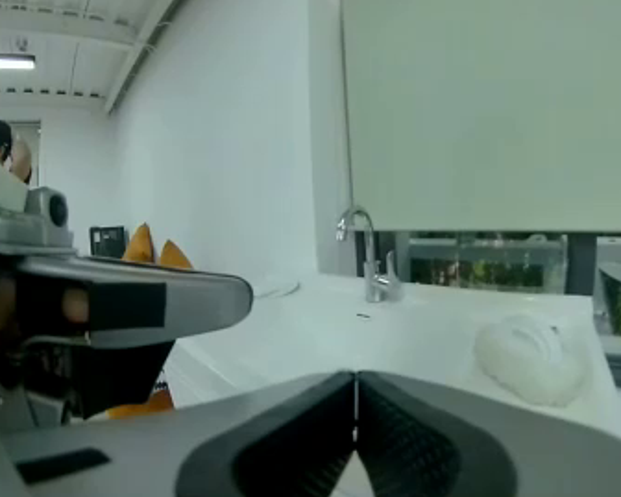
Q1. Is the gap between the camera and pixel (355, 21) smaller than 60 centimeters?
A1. no

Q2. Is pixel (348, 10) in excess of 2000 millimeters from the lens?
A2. no

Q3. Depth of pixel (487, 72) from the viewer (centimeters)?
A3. 58.1

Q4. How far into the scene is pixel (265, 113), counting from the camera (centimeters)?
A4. 99.6

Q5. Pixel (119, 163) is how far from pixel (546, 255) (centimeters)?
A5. 392.0

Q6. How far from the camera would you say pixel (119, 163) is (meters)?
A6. 2.940

